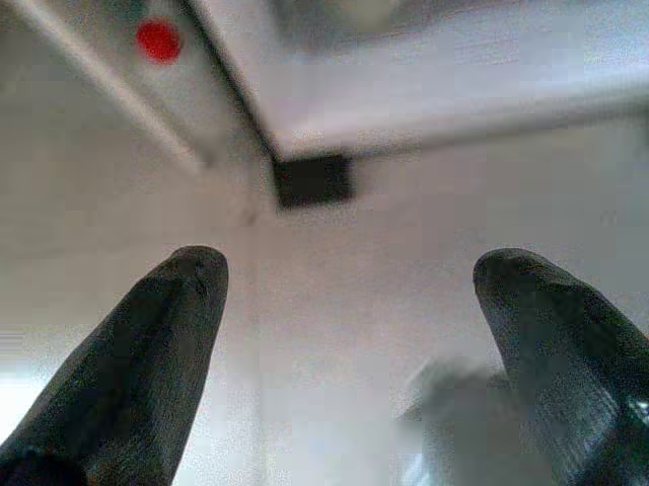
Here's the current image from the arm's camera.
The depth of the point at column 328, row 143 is 0.536 m.
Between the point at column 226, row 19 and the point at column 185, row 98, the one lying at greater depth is the point at column 185, row 98.
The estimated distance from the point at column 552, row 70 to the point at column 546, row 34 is 0.050 m.
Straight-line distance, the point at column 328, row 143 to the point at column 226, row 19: 0.210 m.
